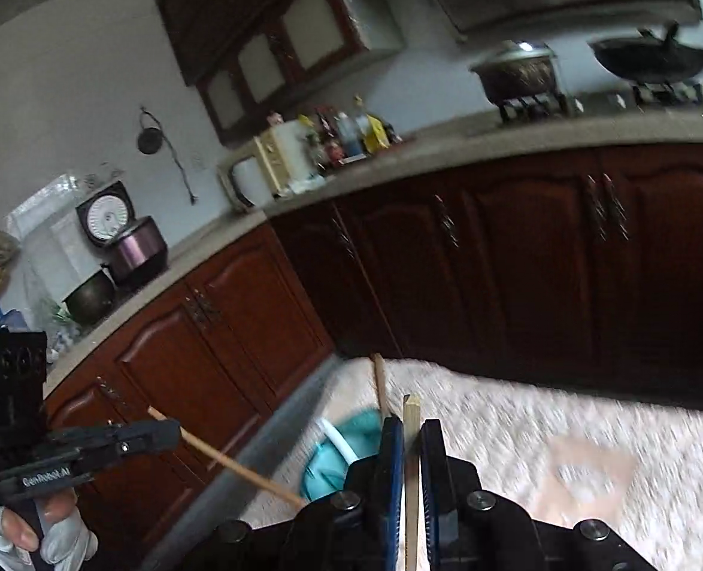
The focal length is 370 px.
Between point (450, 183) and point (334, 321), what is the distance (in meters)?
0.881

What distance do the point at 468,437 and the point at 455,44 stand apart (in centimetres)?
137.4

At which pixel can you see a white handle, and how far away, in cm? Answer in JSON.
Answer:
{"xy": [339, 439], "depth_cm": 37.3}

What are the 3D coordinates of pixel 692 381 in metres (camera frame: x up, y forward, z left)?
(-0.235, 0.656, -0.926)

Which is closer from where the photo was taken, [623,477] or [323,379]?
[623,477]

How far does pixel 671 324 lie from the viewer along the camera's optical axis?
25.75 inches

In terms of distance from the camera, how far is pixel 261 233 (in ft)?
4.801

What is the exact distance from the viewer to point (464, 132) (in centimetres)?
100.0

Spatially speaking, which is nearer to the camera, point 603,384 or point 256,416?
point 603,384

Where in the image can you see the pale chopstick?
[412, 483]

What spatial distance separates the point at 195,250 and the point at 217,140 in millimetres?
908

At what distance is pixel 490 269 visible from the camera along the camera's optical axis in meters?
0.968

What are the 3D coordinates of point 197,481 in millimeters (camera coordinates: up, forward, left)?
(-737, 1211, 636)

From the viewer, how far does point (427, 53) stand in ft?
4.097

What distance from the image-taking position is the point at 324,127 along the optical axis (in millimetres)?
1436

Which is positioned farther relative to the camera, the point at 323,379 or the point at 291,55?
the point at 323,379

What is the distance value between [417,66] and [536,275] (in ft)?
3.320

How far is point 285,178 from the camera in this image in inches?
62.17

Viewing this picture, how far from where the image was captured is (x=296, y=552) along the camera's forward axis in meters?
0.059
